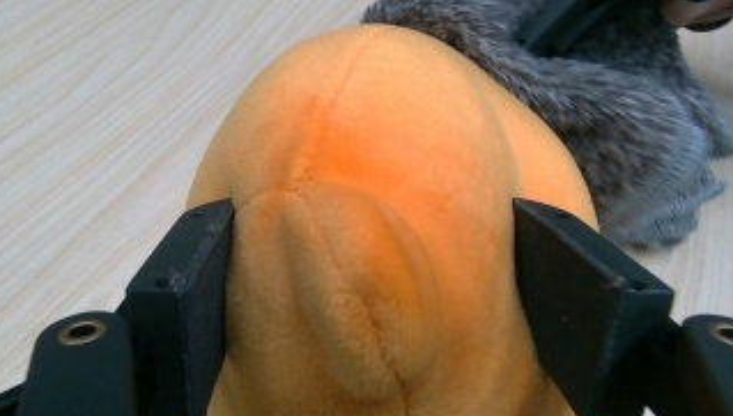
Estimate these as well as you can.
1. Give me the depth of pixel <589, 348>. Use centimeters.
About 7.7 centimeters from the camera.
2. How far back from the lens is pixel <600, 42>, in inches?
Maybe 7.3 inches.
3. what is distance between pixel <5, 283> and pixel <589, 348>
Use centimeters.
Close to 20.8 centimeters.
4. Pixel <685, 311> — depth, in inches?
It's roughly 8.0 inches from the lens.
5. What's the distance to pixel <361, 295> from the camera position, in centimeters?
It's about 7.9 centimeters away.
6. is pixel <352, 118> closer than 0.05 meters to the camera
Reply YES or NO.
NO.
